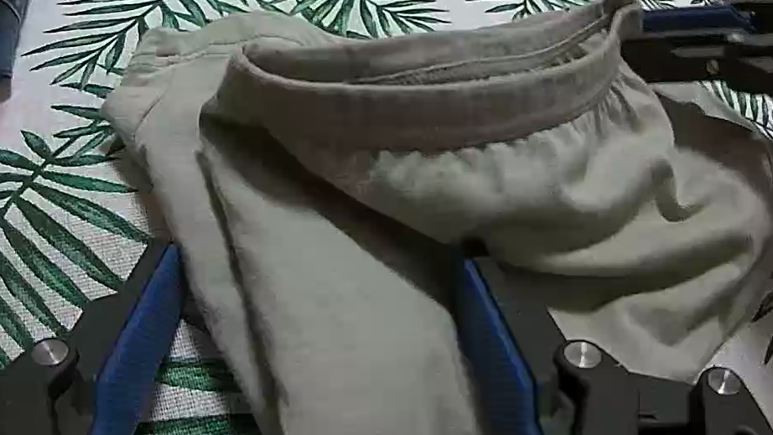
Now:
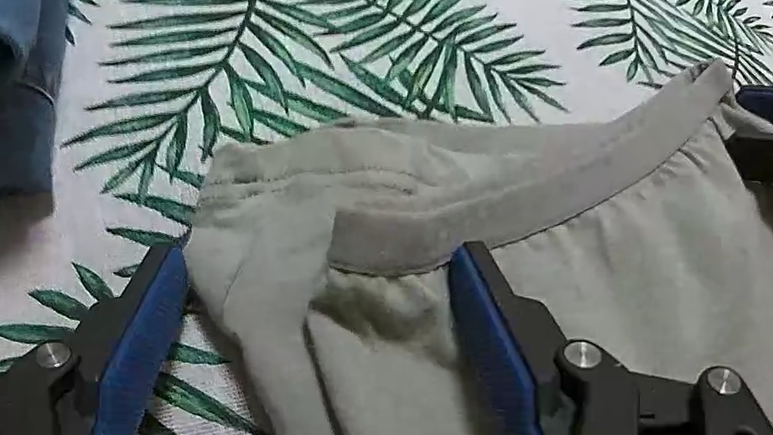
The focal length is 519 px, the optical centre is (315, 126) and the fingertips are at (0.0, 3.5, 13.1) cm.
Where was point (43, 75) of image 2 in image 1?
out of view
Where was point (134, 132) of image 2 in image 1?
[82, 45]
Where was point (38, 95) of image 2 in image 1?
[8, 8]
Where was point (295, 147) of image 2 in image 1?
[209, 31]
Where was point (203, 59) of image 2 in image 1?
out of view
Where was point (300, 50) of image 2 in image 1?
out of view
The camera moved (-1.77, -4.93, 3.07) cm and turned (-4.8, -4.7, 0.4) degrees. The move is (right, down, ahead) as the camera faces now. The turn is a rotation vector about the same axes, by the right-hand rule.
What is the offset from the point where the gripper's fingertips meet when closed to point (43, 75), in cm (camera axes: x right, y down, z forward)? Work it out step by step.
Match in image 1: out of view, so can't triangulate
Estimated depth ≈ 14.4 cm
Right of the camera ≈ -8.4 cm
Down from the camera ≈ -1.6 cm
Offset = (right, down, depth) − fingertips = (-8.4, -1.6, 14.4) − (0.0, 3.5, 13.1) = (-8.4, -5.1, 1.3) cm
Between the fingers? no
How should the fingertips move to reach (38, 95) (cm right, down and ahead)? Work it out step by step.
Match in image 1: (8, 8)
Lens distortion: too large to triangulate
Estimated depth ≈ 14.0 cm
Right of the camera ≈ -8.3 cm
Down from the camera ≈ -0.9 cm
Offset = (right, down, depth) − fingertips = (-8.3, -0.9, 14.0) − (0.0, 3.5, 13.1) = (-8.3, -4.4, 0.9) cm
Between the fingers? no
